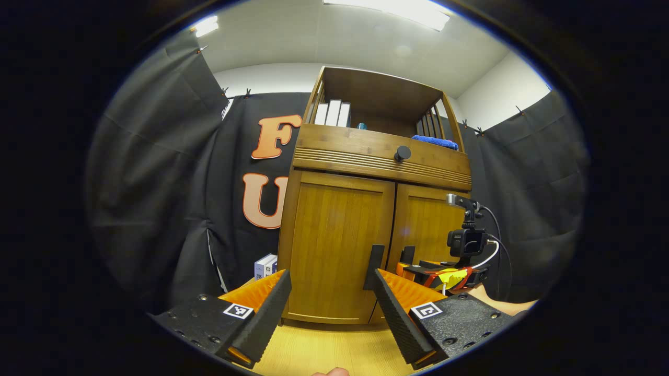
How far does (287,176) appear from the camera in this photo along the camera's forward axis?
33.02 inches

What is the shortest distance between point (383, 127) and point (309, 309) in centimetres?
100.0

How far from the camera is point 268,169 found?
852 mm

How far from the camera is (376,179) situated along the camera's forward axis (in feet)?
1.395

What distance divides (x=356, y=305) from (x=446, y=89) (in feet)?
9.529

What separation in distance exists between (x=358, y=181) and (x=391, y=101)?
2.145 ft

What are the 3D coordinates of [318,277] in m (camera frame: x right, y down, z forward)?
(-0.038, 0.253, 0.373)

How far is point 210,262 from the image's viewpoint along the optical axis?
0.727 meters

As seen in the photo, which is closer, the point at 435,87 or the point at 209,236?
the point at 435,87

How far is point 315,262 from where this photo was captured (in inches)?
14.94

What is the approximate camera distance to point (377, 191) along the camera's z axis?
413mm

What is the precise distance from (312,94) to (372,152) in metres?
0.363

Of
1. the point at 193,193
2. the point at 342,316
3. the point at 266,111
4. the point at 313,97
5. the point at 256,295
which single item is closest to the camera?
the point at 256,295

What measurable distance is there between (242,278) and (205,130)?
1.103 meters

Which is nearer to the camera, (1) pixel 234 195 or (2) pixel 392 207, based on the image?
(2) pixel 392 207

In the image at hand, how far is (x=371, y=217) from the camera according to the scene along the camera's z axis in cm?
40.3

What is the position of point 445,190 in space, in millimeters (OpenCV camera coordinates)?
(330, 1, 415)

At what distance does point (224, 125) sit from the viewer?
2.858ft

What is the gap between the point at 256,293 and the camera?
93mm

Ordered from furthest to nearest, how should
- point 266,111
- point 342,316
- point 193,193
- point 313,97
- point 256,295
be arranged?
point 266,111, point 193,193, point 313,97, point 342,316, point 256,295

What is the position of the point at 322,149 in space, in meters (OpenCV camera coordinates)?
(-0.028, -0.123, 0.429)

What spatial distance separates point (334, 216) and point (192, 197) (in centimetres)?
86.0

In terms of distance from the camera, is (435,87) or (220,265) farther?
(220,265)
